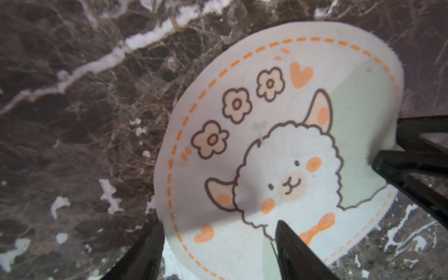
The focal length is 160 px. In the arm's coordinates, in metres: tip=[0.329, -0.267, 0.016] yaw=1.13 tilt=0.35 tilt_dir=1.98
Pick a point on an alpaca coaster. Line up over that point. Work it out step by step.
Alpaca coaster: pixel (282, 124)
Where the gripper would land: (217, 220)
Gap right in the image ≈ 0.040 m
Gap up in the image ≈ 0.058 m
Image right, in the arm's axes = (cos(yaw), sin(yaw)) = (cos(1.13), sin(1.13)) = (0.427, 0.904)
Image up, in the arm's axes = (-sin(yaw), cos(yaw)) = (-0.904, 0.427)
Move = gap right × image right + gap up × image up = 0.040 × (0.427, 0.904) + 0.058 × (-0.904, 0.427) = (-0.035, 0.061) m
Target = tip + move = (0.329, -0.267) + (-0.035, 0.061) = (0.294, -0.206) m
Distance to move = √((-0.035)² + 0.061²) = 0.070 m
Lined up before the move (within 0.02 m)? 0.070 ≥ 0.02, so no
